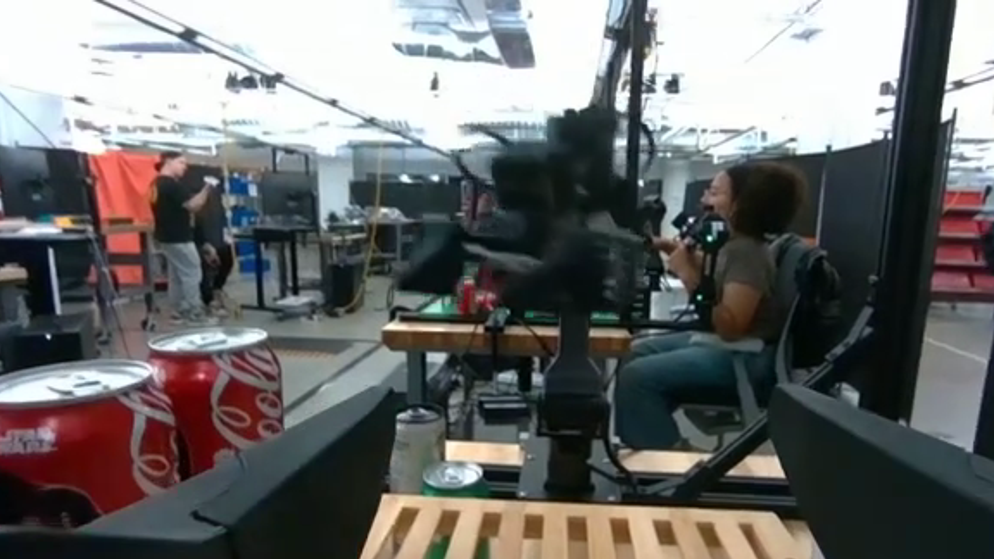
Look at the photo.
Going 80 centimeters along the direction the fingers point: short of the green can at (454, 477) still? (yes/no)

No.

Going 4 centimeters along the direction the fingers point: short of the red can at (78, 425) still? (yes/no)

Yes.

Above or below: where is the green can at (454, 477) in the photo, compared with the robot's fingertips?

In the photo, the green can at (454, 477) is below the robot's fingertips.

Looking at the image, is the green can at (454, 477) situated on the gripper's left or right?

Left, that's it.

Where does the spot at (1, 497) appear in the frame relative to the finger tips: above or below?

The spot at (1, 497) appears below the finger tips in the frame.

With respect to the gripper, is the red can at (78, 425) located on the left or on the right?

For the red can at (78, 425), it's left.

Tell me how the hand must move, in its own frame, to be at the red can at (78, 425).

Go 17.5 centimeters left, 5.0 centimeters down and 7.6 centimeters forward.

